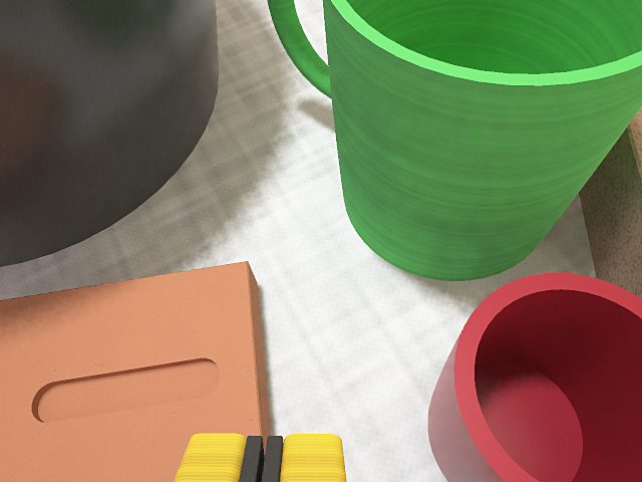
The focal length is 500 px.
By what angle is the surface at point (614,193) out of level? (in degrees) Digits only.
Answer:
90
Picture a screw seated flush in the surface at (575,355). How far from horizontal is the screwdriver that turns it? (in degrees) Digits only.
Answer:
1
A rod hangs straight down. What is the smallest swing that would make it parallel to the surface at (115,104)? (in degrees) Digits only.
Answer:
10
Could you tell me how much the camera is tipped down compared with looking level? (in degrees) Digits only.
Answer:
61
